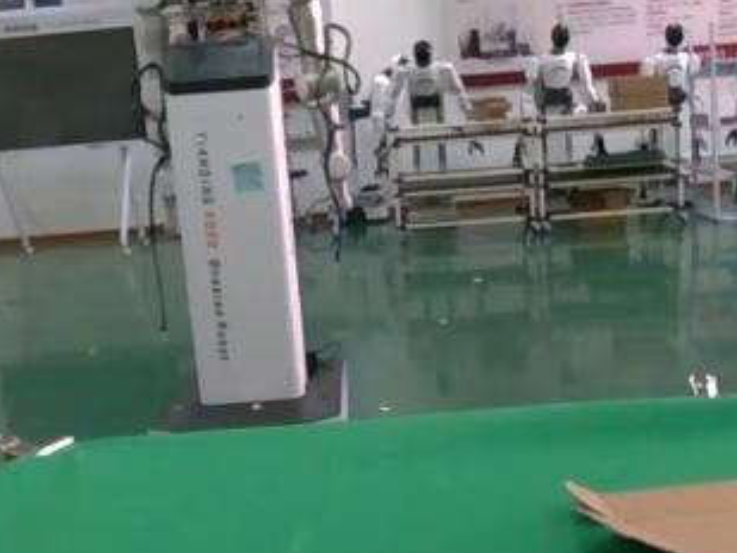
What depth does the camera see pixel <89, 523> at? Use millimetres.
731 mm
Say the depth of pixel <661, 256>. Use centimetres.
493.7 cm
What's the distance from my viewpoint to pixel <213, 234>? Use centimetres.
278.6 cm
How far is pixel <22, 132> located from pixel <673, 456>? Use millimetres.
6391 mm
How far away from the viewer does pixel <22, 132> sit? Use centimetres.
650.1 cm
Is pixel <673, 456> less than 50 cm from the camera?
No
